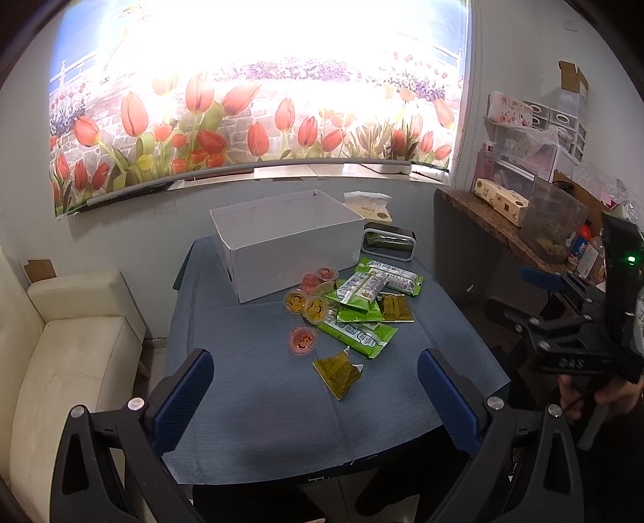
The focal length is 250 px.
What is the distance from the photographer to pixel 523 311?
134 millimetres

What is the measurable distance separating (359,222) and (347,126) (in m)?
0.375

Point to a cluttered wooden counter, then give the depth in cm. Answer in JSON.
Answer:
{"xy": [523, 237], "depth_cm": 53.2}

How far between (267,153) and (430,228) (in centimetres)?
71.3

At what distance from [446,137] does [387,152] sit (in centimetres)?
29.0

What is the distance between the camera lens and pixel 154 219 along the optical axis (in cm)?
66.3

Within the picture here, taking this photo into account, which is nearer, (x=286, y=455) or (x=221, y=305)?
(x=286, y=455)

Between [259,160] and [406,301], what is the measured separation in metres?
0.546

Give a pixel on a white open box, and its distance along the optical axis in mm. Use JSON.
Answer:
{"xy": [288, 241], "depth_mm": 437}

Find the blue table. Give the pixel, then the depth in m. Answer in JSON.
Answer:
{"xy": [250, 402], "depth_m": 0.308}

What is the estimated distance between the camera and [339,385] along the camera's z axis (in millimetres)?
324

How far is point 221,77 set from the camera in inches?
17.65

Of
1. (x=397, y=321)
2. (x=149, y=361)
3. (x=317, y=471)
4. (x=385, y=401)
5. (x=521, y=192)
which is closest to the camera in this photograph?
(x=317, y=471)

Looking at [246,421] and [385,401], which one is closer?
[246,421]

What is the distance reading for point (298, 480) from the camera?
245 mm

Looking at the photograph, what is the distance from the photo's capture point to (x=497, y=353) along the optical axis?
3.395 ft

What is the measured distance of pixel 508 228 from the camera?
1.975ft

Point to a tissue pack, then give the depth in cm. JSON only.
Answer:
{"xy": [368, 205], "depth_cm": 63.6}

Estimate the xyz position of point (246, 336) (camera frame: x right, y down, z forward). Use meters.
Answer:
(-0.121, 0.099, 0.399)

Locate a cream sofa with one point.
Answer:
(69,354)

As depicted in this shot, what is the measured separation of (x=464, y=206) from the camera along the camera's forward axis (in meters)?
0.706

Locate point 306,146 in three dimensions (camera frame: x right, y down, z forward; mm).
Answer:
(-35, -391, 660)
